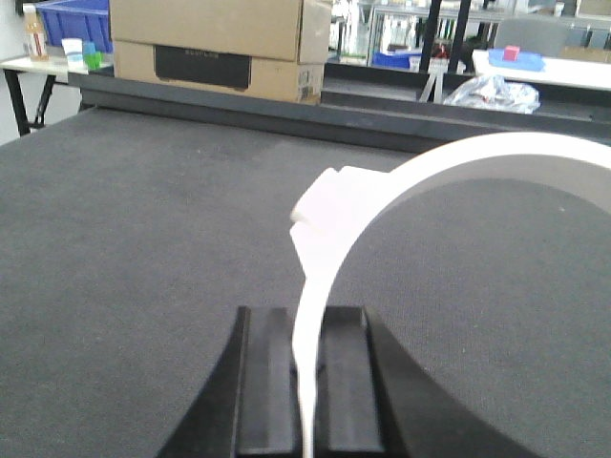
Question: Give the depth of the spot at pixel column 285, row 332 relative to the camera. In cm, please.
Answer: 10.3 centimetres

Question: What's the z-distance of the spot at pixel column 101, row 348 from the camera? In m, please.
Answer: 0.497 metres

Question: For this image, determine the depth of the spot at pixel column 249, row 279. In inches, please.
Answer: 24.1 inches

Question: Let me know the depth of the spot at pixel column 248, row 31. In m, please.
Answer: 1.024 metres

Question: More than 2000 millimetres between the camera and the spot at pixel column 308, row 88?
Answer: no

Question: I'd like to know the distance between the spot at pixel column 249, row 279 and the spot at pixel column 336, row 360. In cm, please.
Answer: 52.7 centimetres

